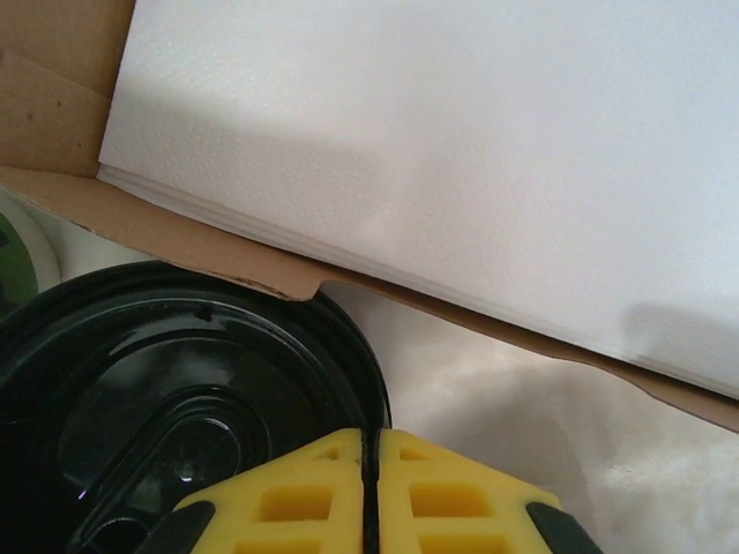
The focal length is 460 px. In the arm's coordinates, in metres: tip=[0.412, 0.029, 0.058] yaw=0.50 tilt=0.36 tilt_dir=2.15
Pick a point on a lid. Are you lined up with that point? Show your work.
Lid: at (157, 380)
Spot straight below the gripper: (373, 430)
Error right in the picture ≈ -0.050 m
Error up in the picture ≈ 0.011 m
Picture right, in the arm's axes = (cos(yaw), sin(yaw)) = (cos(0.50), sin(0.50)) = (0.878, 0.479)
Picture up, in the arm's axes = (-sin(yaw), cos(yaw)) = (-0.479, 0.878)
Move = error right × picture right + error up × picture up = -0.050 × (0.878, 0.479) + 0.011 × (-0.479, 0.878) = (-0.049, -0.014) m
New position = tip + move = (0.412, 0.029) + (-0.049, -0.014) = (0.363, 0.015) m
Distance to move = √((-0.049)² + (-0.014)²) = 0.051 m
Lined up (within 0.02 m)? 0.051 ≥ 0.02, so no
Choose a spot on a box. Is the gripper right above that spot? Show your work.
Box: at (62, 45)
Spot straight below the gripper: (373, 430)
Error right in the picture ≈ -0.061 m
Error up in the picture ≈ 0.081 m
Picture right, in the arm's axes = (cos(yaw), sin(yaw)) = (cos(0.50), sin(0.50)) = (0.878, 0.479)
Picture up, in the arm's axes = (-sin(yaw), cos(yaw)) = (-0.479, 0.878)
Move = error right × picture right + error up × picture up = -0.061 × (0.878, 0.479) + 0.081 × (-0.479, 0.878) = (-0.092, 0.042) m
New position = tip + move = (0.412, 0.029) + (-0.092, 0.042) = (0.320, 0.071) m
Distance to move = √((-0.092)² + 0.042²) = 0.101 m
Lined up (within 0.02 m)? 0.101 ≥ 0.02, so no
